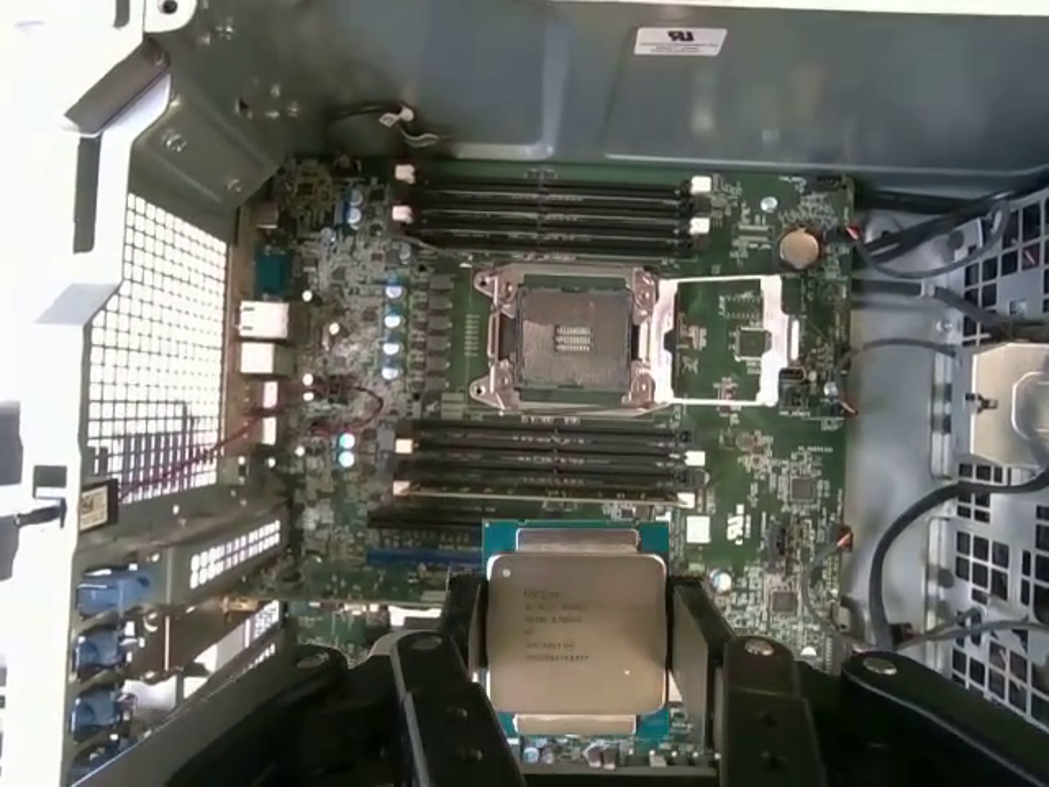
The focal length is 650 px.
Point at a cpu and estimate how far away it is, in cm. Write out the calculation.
Position in the image: (579, 632)
Edge pixels: (570, 520), (570, 735)
Size in the image = 735 - 520 = 215 px
Physical size ≈ 5.2 cm
Distance = focal length * physical size / size in the image = 650 * 5.2 / 215 = 15.7 cm
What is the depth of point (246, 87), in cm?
24.7
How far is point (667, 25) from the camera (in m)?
0.21
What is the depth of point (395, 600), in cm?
26.4
